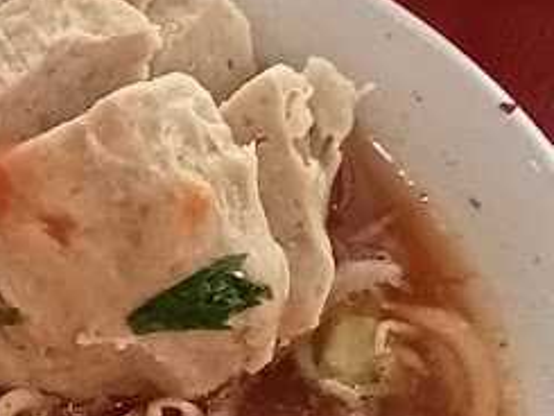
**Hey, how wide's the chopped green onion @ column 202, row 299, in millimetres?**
9 mm.

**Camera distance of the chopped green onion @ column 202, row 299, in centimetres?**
40 cm.

